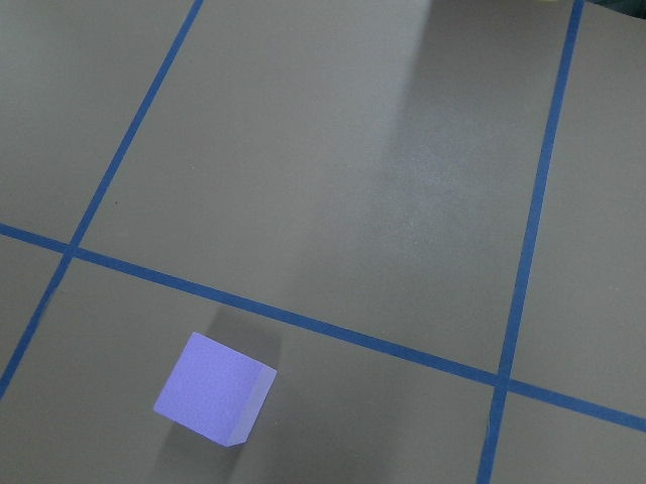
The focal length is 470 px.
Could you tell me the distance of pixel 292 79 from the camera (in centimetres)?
48.6

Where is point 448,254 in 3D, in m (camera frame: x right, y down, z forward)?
(0.112, 0.013, 0.416)

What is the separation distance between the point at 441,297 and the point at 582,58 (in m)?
0.29

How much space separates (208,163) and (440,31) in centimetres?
28.1

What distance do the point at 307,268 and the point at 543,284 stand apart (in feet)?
0.68

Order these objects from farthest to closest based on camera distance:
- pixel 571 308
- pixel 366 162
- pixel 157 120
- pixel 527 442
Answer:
pixel 157 120 → pixel 366 162 → pixel 571 308 → pixel 527 442

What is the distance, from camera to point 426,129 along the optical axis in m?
0.46

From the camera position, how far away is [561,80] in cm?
46.4

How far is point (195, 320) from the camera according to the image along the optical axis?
41.2 cm

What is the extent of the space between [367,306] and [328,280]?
41mm

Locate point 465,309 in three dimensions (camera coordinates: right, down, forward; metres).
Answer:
(0.122, 0.059, 0.400)

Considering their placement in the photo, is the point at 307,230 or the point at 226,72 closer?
the point at 307,230

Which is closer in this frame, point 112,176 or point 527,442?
point 527,442

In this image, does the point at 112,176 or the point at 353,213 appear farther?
the point at 112,176

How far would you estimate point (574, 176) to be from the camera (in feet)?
1.41

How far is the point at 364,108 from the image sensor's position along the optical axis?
0.47 meters

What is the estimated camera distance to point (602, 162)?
1.423 ft

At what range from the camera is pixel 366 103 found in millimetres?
471

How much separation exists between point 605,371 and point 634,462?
68 millimetres

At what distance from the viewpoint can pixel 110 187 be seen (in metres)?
0.46

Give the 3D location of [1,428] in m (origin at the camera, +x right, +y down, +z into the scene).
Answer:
(-0.273, 0.160, 0.392)

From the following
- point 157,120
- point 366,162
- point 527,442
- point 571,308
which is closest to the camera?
point 527,442

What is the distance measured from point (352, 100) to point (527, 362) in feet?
0.96
